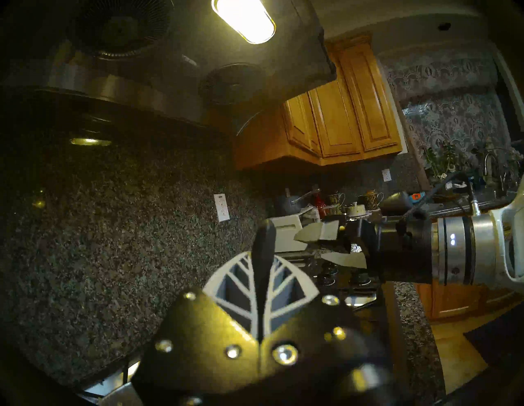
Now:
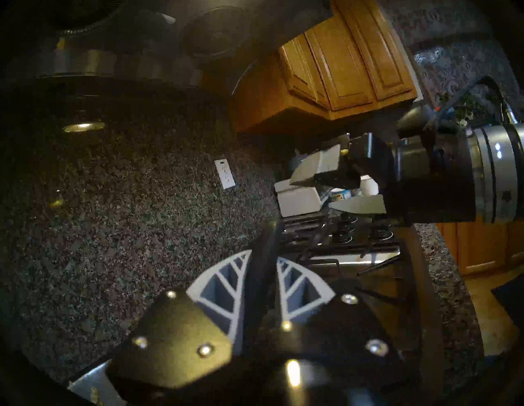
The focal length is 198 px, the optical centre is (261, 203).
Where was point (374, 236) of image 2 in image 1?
[354, 281]
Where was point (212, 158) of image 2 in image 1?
[212, 192]
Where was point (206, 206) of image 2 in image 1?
[201, 237]
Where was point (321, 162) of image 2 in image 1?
[323, 231]
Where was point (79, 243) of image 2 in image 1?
[82, 262]
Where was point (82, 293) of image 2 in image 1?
[79, 311]
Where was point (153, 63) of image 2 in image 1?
[173, 101]
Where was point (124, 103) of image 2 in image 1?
[141, 132]
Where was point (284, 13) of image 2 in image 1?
[294, 74]
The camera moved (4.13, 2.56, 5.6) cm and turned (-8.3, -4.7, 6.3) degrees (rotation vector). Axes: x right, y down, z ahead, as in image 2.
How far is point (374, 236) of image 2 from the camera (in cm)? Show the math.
In image 1: (354, 281)
Lens distortion: small
Without the rotation = (354, 281) rotated by (8.3, 4.7, -6.3) degrees = (377, 241)
Parallax in y = 241 - 236 = 5 px, too small to triangulate
Estimated depth ≈ 48.1 cm
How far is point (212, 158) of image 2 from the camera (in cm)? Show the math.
In image 1: (212, 192)
Lens distortion: small
Without the rotation = (212, 192) rotated by (8.3, 4.7, -6.3) degrees = (226, 168)
Parallax in x = 226 - 212 = 14 px
Pixels from centre = 226 - 261 = -35 px
Depth = (focal length · move right - pixels from centre · move ahead) / parallax = (198 · 4.13 - (-35) · 5.6) / 14 = (817.74 - (-196)) / 14 = 1013.74 / 14 = 72.4 cm
